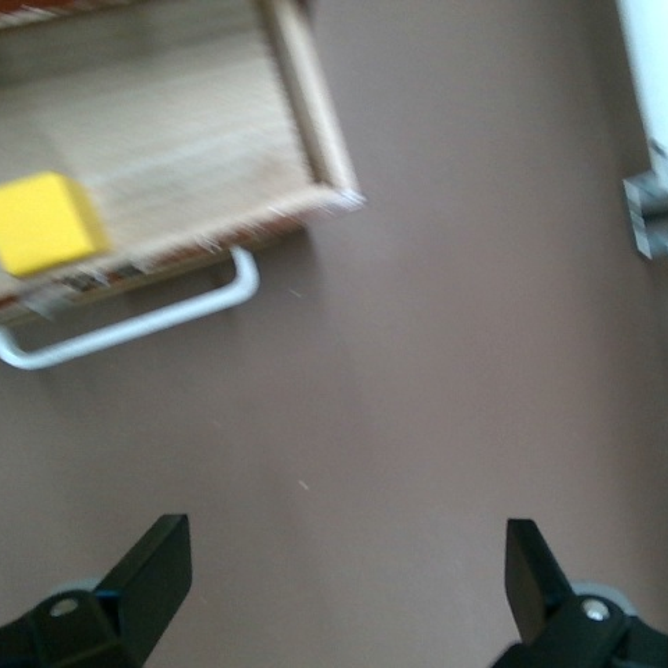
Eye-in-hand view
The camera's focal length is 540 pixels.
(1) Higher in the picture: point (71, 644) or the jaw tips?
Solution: The jaw tips
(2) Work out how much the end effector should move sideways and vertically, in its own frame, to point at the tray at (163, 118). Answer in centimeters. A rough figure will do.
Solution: 14 centimeters to the left, then 18 centimeters up
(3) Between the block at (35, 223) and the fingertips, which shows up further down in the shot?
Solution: The fingertips
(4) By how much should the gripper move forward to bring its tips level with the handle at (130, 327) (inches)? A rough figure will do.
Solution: Roughly 9 inches
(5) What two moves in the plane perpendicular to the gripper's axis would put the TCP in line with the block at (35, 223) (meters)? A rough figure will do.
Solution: 0.19 meters to the left, then 0.11 meters up
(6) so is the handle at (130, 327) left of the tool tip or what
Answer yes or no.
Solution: Yes
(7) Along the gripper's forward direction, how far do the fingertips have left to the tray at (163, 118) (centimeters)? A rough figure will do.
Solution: Roughly 23 centimeters
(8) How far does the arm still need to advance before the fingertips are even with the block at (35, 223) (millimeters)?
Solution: Roughly 162 millimeters
